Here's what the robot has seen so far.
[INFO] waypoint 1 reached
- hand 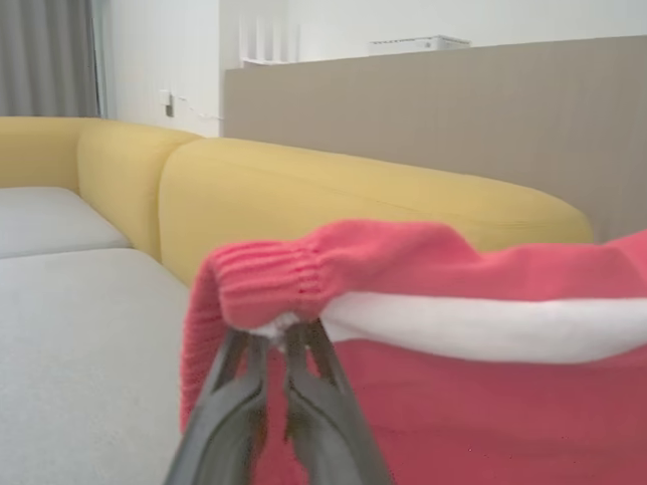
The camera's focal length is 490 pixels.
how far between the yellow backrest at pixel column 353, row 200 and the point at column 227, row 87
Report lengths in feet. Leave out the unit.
4
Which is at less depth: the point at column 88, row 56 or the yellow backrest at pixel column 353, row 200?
yellow backrest at pixel column 353, row 200
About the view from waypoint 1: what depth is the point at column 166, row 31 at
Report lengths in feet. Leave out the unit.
7
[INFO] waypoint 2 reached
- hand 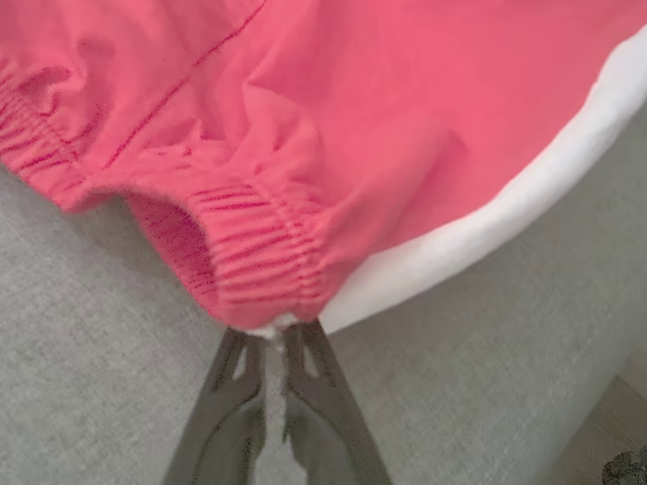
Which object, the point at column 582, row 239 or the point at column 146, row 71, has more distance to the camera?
point at column 582, row 239
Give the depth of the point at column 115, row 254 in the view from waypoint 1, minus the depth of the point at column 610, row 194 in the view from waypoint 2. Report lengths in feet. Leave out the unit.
4
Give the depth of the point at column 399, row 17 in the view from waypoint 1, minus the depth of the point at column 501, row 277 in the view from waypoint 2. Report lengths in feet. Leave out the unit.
4
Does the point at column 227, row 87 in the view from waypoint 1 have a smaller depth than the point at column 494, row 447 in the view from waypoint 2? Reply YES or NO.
NO
